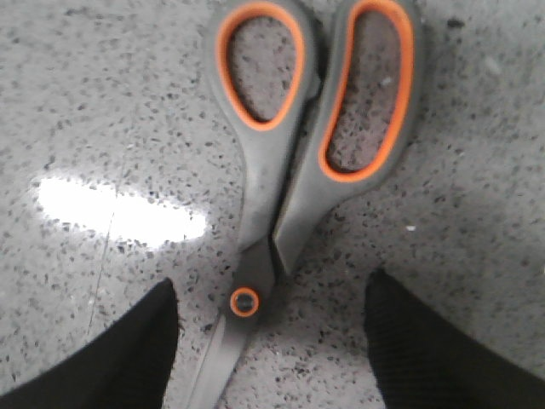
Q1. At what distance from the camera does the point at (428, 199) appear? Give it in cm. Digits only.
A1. 15.2

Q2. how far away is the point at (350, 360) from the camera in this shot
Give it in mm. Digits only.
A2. 157

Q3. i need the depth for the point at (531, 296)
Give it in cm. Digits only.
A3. 15.5

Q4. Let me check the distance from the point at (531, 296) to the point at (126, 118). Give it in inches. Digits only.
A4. 6.4

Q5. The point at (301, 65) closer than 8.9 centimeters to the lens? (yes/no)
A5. no

